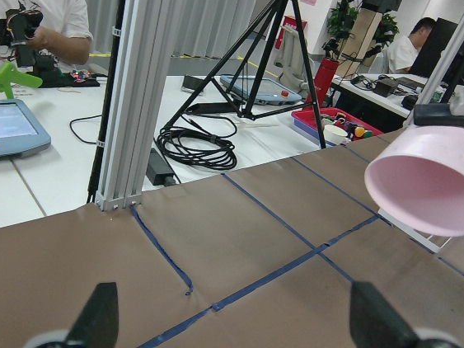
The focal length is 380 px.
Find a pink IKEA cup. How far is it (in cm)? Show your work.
Pixel: (417, 179)
Opposite edges: (417, 127), (417, 229)
Size in the image = 229 - 127 = 102 px
Actual size ≈ 8.9 cm
Distance = focal length · actual size / size in the image = 380 · 8.9 / 102 = 33.2 cm
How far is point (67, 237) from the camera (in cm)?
51.5
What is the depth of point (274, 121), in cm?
133.6
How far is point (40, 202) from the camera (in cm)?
67.3
